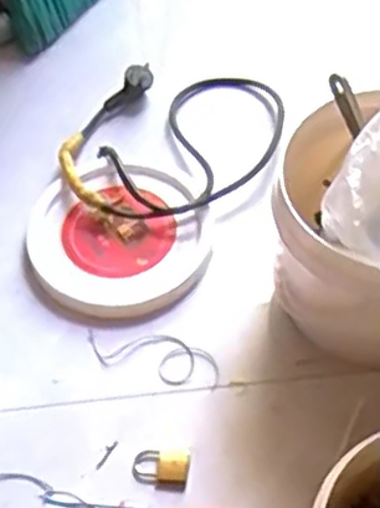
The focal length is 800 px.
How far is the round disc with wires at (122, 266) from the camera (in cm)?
97.1
